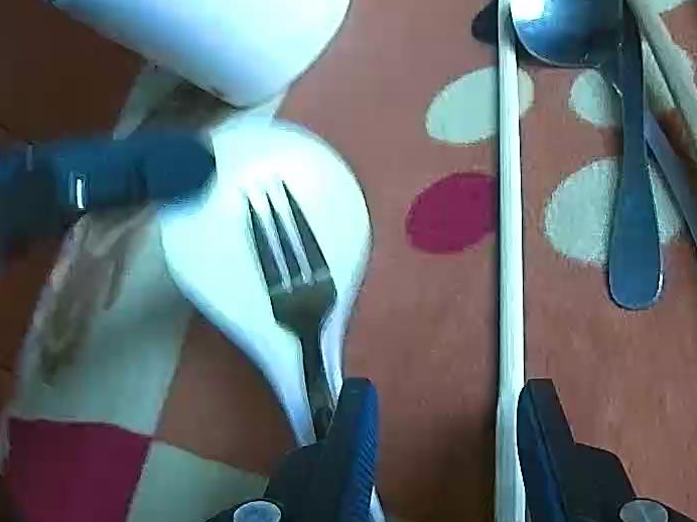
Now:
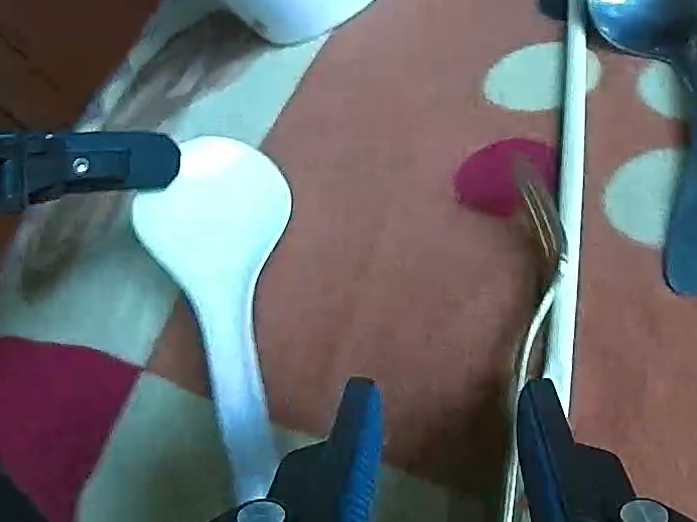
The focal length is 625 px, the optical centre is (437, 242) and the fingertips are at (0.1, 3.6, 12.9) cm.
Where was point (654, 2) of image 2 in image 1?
[572, 12]
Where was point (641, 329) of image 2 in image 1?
[591, 351]
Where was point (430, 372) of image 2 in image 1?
[399, 421]
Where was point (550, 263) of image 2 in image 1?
[498, 295]
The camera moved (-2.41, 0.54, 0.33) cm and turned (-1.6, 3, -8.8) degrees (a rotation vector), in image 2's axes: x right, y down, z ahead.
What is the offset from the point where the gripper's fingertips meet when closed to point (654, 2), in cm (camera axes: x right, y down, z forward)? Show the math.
In image 1: (572, 12)
Lens distortion: too large to triangulate
Estimated depth ≈ 17.7 cm
Right of the camera ≈ 6.8 cm
Down from the camera ≈ -7.5 cm
Offset = (right, down, depth) - fingertips = (6.8, -7.5, 17.7) - (0.1, 3.6, 12.9) = (6.7, -11.1, 4.8) cm
Between the fingers? no
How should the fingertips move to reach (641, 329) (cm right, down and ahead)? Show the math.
In image 1: (591, 351)
Lens distortion: small
Without the rotation = (591, 351) rotated by (1.6, -3, 8.8) degrees = (539, 352)
Shift in x = 539 - 641 = -102 px
Pixels from centre = 539 - 437 = 102 px
Depth = (focal length × move right - pixels from centre × move ahead) / shift = (625 × (-2.41) - 102 × 0.33) / (-102) = (-1506.25 - 33.66) / (-102) = -1539.91 / (-102) = 15.1 cm
Right of the camera ≈ 5.1 cm
Down from the camera ≈ 2.2 cm
Offset = (right, down, depth) - fingertips = (5.1, 2.2, 15.1) - (0.1, 3.6, 12.9) = (5.0, -1.4, 2.2) cm
Between the fingers? no
